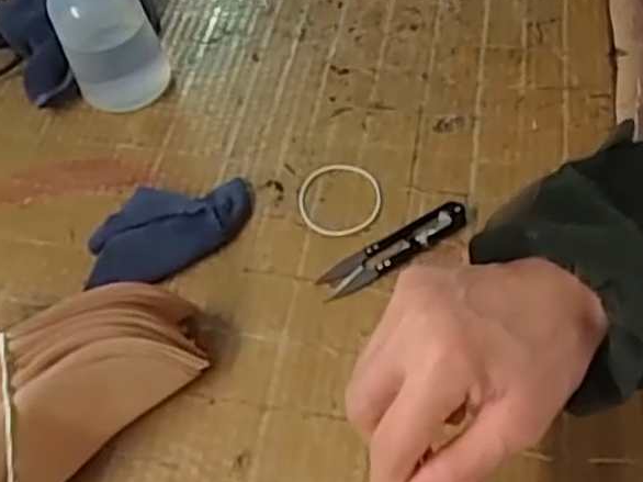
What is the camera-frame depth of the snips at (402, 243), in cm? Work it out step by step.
Opposite edges: (328, 288), (466, 208)
Actual size across the line of sight ≈ 10.0 cm
Size in the image = √((466 - 328)² + (288 - 208)²) = 160 px
Focal length ≈ 820 px
Distance = focal length · actual size / size in the image = 820 · 10.0 / 160 = 51.2 cm
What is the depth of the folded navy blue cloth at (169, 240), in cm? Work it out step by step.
Opposite edges: (89, 240), (246, 224)
Actual size across the line of sight ≈ 10.2 cm
Size in the image = √((246 - 89)² + (240 - 224)²) = 158 px
Distance = focal length · actual size / size in the image = 820 · 10.2 / 158 = 52.9 cm
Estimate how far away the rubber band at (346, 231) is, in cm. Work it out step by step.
Opposite edges: (296, 202), (383, 202)
Actual size across the line of sight ≈ 5.7 cm
Size in the image = 383 - 296 = 87 px
Distance = focal length · actual size / size in the image = 820 · 5.7 / 87 = 53.7 cm
